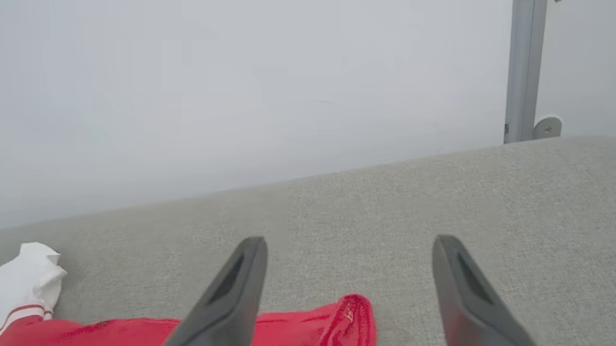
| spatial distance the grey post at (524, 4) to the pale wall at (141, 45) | 51 cm |
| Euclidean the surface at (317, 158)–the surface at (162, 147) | 23 cm |
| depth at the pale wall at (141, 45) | 55 cm |
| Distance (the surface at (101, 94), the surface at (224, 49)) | 18 cm |
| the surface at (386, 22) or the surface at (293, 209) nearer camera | The surface at (293, 209) |
